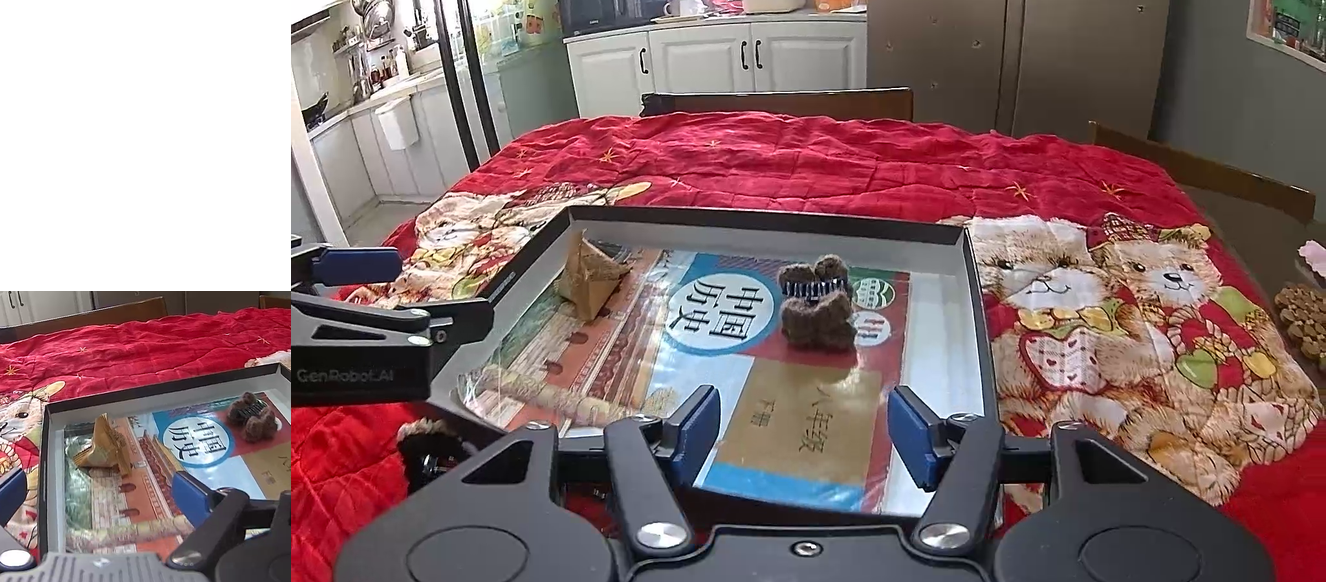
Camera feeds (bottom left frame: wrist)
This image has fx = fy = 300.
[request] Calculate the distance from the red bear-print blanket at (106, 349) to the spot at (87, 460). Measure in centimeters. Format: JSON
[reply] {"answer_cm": 27.4}
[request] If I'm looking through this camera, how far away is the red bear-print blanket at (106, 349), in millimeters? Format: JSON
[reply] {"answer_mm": 493}
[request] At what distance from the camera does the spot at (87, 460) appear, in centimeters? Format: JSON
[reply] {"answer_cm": 28.2}
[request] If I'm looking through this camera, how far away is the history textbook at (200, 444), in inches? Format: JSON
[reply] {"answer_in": 12.3}
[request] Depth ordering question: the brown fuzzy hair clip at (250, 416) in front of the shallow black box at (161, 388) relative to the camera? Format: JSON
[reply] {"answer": true}
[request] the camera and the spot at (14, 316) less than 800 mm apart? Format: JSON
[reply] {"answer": false}
